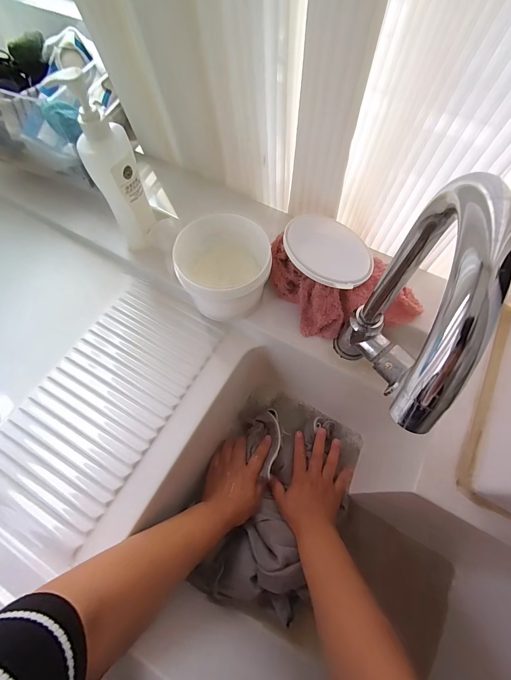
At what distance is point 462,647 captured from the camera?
1.362ft

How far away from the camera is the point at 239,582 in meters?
0.445

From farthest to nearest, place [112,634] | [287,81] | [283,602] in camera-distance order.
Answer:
[283,602] > [287,81] > [112,634]

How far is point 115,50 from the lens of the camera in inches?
15.61

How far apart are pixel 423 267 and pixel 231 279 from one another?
11.48 inches

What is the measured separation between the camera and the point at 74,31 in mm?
471

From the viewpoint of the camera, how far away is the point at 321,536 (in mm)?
415

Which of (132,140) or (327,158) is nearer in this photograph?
(327,158)

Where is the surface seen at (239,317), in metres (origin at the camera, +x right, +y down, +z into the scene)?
(-0.023, -0.033, 0.442)

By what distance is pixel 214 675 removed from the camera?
0.417 metres

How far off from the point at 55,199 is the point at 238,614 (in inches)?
34.07

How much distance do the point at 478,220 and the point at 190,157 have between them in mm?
494

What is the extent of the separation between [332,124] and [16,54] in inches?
20.24

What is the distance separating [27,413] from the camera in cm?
41.7

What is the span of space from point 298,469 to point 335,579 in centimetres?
16.9

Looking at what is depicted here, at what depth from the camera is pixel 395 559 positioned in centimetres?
48.7

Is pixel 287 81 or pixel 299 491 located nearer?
pixel 287 81

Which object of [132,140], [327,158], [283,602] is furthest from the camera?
[132,140]

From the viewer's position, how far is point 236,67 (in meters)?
0.339

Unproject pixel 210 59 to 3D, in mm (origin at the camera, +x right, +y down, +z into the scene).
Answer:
(-53, -327, 357)

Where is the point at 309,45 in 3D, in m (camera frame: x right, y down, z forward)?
(0.051, -0.276, 0.286)

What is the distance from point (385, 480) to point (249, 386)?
0.272 metres

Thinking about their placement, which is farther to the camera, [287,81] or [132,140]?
[132,140]
